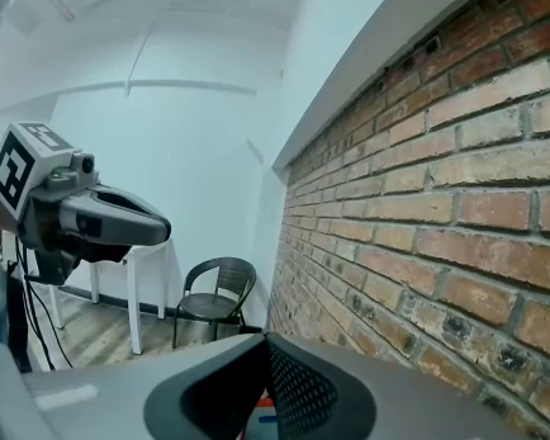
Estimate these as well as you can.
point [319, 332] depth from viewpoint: 0.569 meters
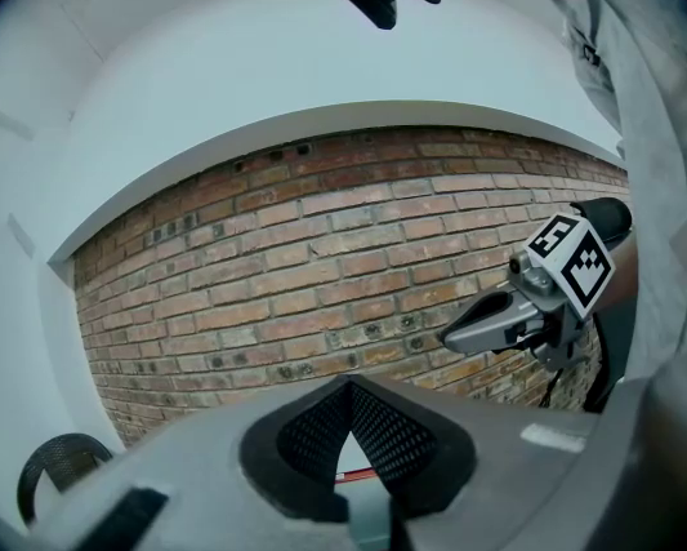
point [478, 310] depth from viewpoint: 0.206 meters
